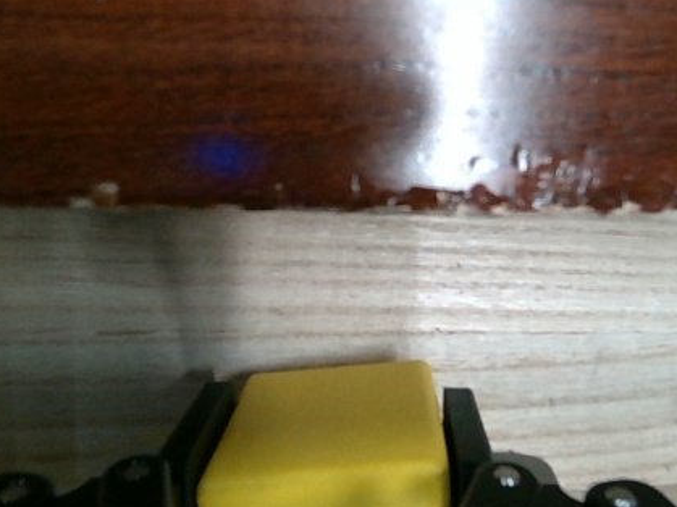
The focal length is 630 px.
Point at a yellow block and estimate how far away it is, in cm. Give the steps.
Location: (323, 485)
Opposite edges: (207, 469), (446, 469)
Size in the image = 446 - 207 = 239 px
Actual size ≈ 4.8 cm
Distance from the camera = focal length × actual size / size in the image = 630 × 4.8 / 239 = 12.7 cm
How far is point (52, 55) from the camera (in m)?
0.074
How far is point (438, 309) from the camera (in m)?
0.182
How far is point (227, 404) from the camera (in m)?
0.149
